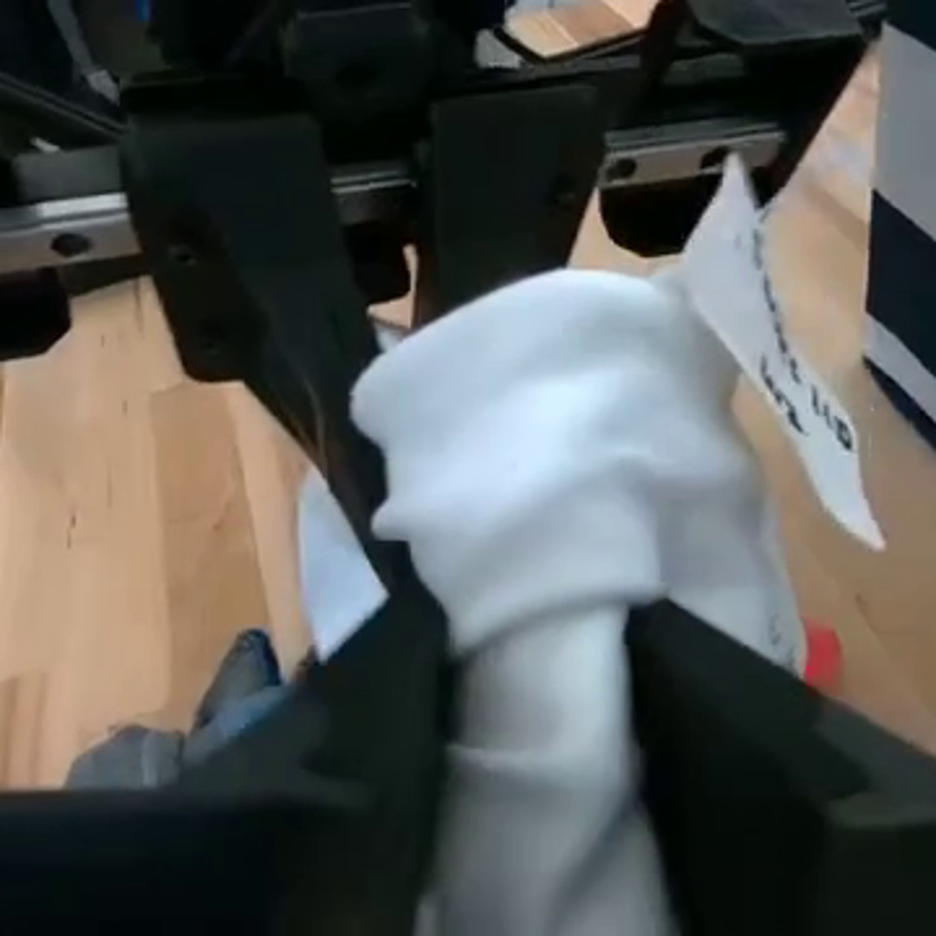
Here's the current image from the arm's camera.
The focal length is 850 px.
[request] What's the camera depth reading for the bunched garment @ x=531, y=612, in millimetres? Just the number.
[reply] 90
[request] Give me the side offset to the bunched garment @ x=531, y=612, measured from the fingertips. Answer in millimetres. Just the number. Use signs: + is left.
[reply] +3
[request] How much higher or lower than the tool line is the bunched garment @ x=531, y=612, as seen by the wrist camera, in millimetres? Just the number. Count down as positive.
[reply] -10
